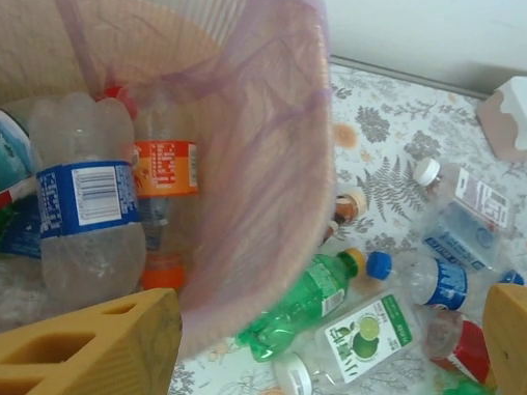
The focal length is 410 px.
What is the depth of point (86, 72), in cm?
33.0
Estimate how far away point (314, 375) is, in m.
0.370
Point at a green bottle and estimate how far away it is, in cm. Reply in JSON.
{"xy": [320, 289], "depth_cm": 39.1}
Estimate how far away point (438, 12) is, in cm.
61.8
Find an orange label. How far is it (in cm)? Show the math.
Position in the image: (165, 169)
Opposite edges: (164, 141), (166, 195)
Span in the image = sqrt((166 - 164)**2 + (195 - 141)**2) = 54 px
Actual span ~ 4.0 cm
Depth = focal length * actual span / span in the image = 410 * 4.0 / 54 = 30.4 cm
